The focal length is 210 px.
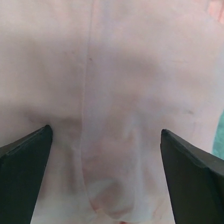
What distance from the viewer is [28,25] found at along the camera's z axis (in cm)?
13.5

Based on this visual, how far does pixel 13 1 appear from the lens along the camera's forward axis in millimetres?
131

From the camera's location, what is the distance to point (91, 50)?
152 mm

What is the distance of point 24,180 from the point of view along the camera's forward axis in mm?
107

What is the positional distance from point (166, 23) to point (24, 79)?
122 mm

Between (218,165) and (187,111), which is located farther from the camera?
(187,111)

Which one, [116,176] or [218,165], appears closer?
[218,165]

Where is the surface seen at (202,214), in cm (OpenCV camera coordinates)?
(3.4, 3.9, 7.9)

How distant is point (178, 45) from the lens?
0.181 metres

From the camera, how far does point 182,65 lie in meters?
0.184

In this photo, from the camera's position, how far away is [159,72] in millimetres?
175

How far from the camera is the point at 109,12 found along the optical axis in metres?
0.154

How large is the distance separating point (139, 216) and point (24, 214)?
0.369ft

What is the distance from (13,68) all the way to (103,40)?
0.066m

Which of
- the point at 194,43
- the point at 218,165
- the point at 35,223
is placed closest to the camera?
the point at 218,165

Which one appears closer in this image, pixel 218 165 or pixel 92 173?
pixel 218 165

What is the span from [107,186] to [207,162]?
0.103 meters

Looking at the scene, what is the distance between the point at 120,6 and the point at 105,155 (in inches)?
4.58

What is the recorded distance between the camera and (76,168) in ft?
0.533

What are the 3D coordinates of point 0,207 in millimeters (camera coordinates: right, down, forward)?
(-46, 39, 86)

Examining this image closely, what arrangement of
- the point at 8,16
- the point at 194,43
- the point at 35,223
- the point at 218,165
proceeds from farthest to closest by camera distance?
the point at 194,43, the point at 35,223, the point at 8,16, the point at 218,165

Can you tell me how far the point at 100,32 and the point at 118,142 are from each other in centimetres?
8.6

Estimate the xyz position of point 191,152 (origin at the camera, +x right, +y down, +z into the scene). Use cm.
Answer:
(3.7, 1.9, 9.9)
